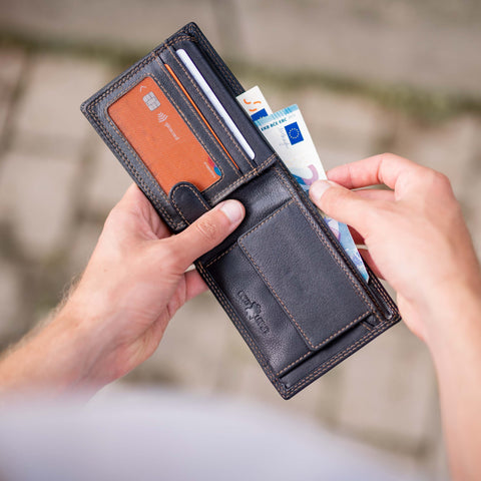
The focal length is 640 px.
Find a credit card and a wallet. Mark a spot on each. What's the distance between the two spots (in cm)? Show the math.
Credit card: at (162, 137), depth ≈ 41.8 cm
Wallet: at (274, 230), depth ≈ 41.7 cm
Offset in the image plane ≈ 9.4 cm
Depth offset = 41.8 - 41.7 = 0.1 cm
Straight-line distance = √(offset in the image plane² + depth offset²) = √(9.4² + 0.1²) = 9.4 cm
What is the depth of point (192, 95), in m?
0.411
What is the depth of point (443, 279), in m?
0.378
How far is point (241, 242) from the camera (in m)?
0.421
